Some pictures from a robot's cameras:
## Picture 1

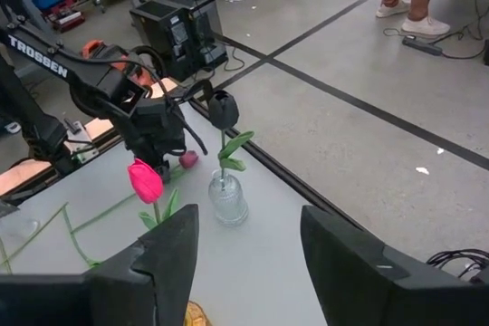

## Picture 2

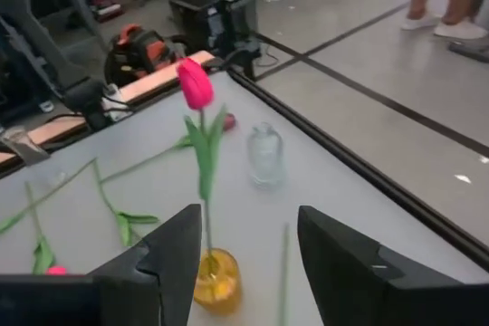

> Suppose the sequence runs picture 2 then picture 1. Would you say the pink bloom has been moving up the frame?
No
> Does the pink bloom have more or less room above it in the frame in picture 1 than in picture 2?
More
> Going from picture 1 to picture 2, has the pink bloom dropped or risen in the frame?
Risen
